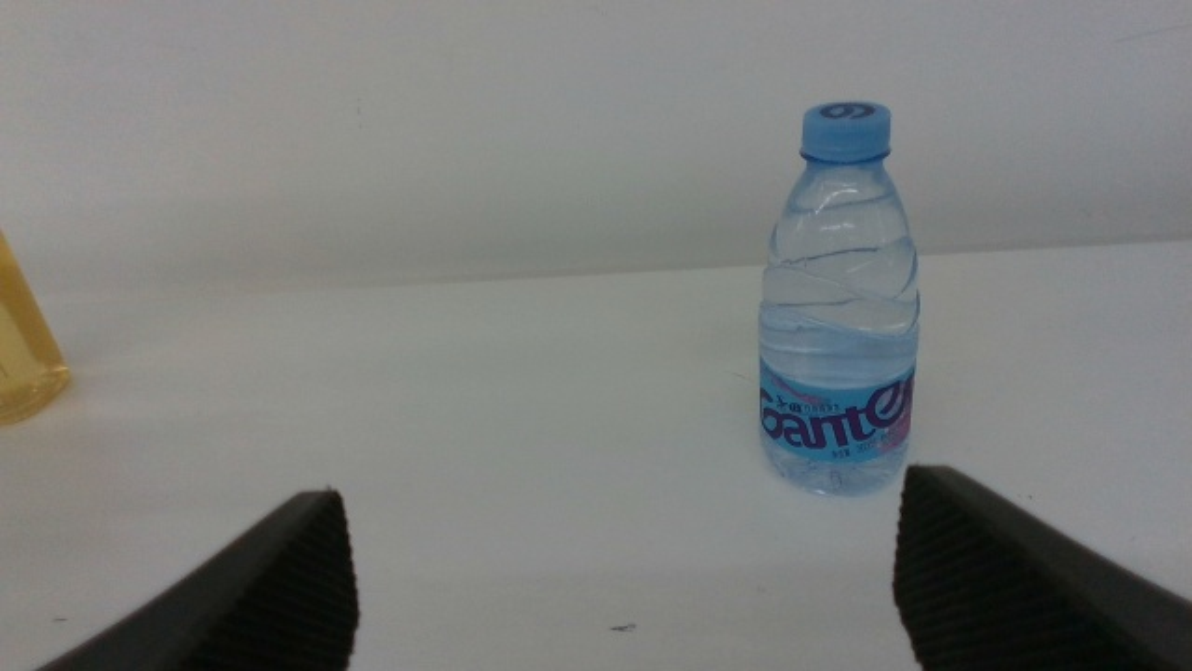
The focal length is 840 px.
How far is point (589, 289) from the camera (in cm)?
59.2
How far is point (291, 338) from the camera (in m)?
0.557
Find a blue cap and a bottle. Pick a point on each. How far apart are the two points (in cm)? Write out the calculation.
Blue cap: at (846, 127), depth ~ 30.5 cm
Bottle: at (839, 315), depth ~ 32.7 cm
Offset in the image plane ~ 6.7 cm
Depth offset = 32.7 - 30.5 = 2.2 cm
Straight-line distance = sqrt(offset in the image plane**2 + depth offset**2) = sqrt(6.7**2 + 2.2**2) = 7.1 cm
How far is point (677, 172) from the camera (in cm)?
62.8
